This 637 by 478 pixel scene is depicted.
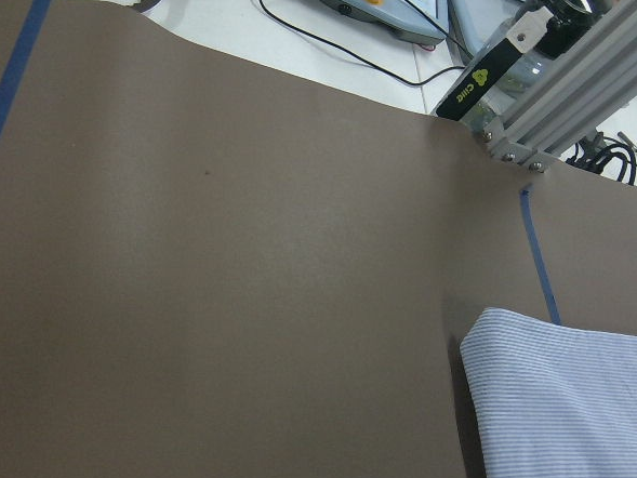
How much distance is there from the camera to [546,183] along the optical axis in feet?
1.552

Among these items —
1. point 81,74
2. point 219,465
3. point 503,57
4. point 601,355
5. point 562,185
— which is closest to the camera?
point 219,465

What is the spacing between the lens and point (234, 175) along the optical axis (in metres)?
0.328

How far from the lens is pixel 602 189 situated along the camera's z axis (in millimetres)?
512

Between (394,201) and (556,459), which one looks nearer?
(556,459)

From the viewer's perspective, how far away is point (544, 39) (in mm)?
401

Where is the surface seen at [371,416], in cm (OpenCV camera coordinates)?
(3.0, 10.0, 28.3)

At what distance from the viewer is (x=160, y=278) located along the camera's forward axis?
0.891 ft

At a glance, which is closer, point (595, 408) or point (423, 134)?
point (595, 408)

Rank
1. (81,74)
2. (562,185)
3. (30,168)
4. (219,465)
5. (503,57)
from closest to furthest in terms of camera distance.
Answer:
(219,465)
(30,168)
(81,74)
(503,57)
(562,185)

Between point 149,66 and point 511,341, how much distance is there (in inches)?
12.12

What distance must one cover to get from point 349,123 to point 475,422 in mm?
235

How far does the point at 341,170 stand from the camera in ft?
1.218

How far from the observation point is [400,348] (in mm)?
315

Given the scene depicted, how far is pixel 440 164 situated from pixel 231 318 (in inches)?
9.20

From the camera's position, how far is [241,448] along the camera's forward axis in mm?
246

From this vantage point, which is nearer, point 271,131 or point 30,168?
point 30,168

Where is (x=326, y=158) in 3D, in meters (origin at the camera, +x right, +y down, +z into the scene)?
(0.006, -0.059, 0.371)

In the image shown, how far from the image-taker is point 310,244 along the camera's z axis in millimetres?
326

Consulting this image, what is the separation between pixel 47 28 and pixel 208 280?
0.199 m

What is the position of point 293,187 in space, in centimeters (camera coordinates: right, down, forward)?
(-1.7, -3.5, 34.3)

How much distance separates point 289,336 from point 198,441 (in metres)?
0.075

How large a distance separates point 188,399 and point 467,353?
18.1 centimetres
